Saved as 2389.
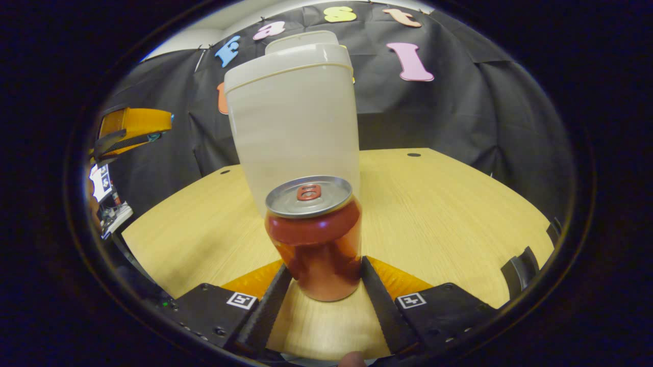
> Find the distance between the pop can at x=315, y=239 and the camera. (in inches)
3.2 inches.
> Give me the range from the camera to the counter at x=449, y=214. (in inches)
7.9 inches.
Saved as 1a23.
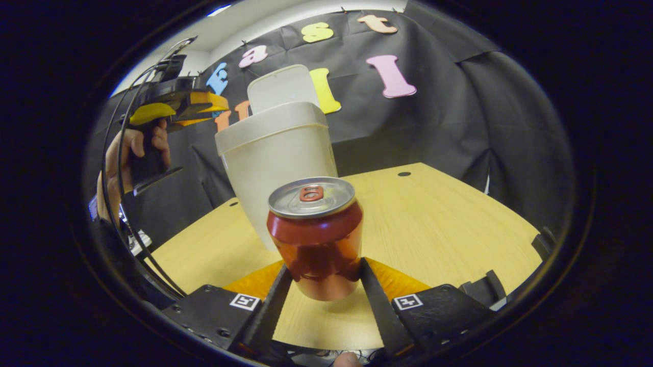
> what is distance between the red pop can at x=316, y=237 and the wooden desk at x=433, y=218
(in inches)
11.9 inches.
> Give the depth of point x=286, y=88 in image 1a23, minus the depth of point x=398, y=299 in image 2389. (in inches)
11.0 inches.
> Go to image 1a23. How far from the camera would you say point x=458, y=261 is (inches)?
6.3 inches.
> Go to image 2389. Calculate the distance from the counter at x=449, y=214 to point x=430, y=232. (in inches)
2.4 inches.
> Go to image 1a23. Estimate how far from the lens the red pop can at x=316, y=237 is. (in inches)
3.1 inches.
